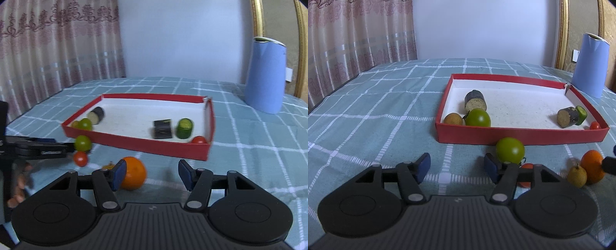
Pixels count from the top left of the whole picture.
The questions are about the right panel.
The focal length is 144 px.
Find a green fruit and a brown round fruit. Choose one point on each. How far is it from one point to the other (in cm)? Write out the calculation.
Green fruit: at (478, 118), depth ≈ 18.2 cm
Brown round fruit: at (453, 119), depth ≈ 19.1 cm
Gap across the image ≈ 3.3 cm
Depth gap = 19.1 - 18.2 = 0.9 cm
Straight-line distance = √(gap across the image² + depth gap²) = √(3.3² + 0.9²) = 3.4 cm
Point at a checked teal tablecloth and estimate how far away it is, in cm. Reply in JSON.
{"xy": [385, 107], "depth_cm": 26.3}
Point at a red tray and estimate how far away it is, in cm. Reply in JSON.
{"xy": [520, 135], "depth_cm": 16.7}
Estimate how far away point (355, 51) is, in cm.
68.7
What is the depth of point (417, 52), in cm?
120.1
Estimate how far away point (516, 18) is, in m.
0.778
